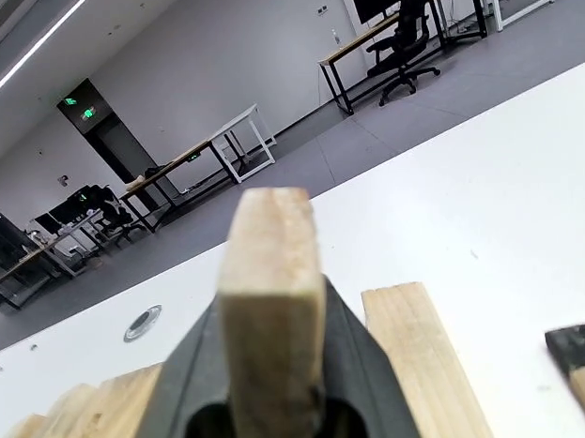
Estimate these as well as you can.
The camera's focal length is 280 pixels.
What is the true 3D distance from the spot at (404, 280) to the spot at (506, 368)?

80 millimetres

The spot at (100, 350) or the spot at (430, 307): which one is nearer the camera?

the spot at (430, 307)

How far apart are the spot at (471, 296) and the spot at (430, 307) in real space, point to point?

36 millimetres

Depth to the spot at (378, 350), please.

64 millimetres

